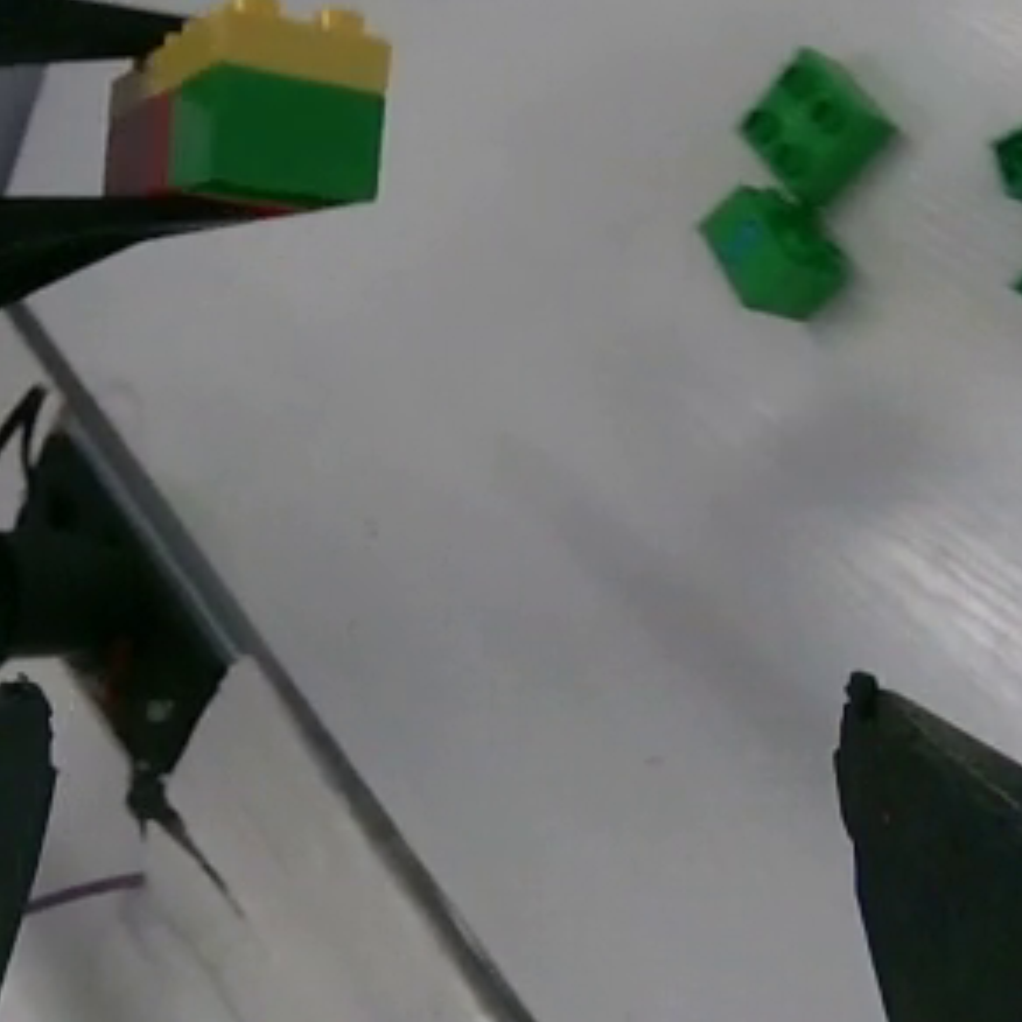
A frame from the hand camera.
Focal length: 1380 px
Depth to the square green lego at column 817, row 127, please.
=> 388 mm.
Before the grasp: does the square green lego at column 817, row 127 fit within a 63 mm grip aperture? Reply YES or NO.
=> YES.
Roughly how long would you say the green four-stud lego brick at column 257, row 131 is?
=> 38 mm.
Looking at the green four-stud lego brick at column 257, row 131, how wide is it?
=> 21 mm.
